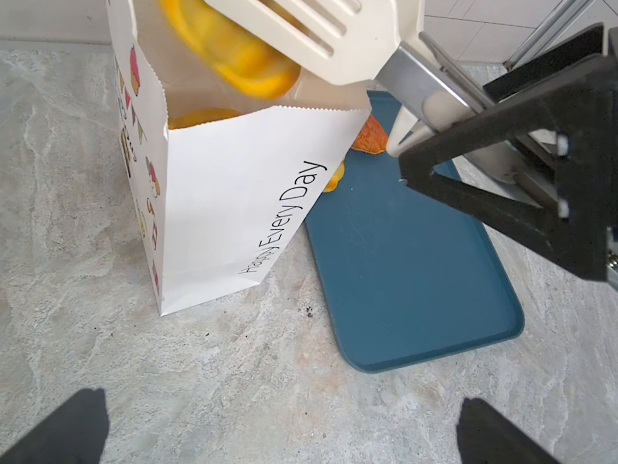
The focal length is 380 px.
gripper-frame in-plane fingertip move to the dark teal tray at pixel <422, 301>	Right 18 centimetres and down 24 centimetres
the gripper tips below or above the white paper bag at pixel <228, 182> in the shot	Below
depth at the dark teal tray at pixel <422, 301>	48 centimetres
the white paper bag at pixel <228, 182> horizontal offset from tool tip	Left 3 centimetres
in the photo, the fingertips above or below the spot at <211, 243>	Below
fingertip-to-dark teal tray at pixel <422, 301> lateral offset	Right 18 centimetres
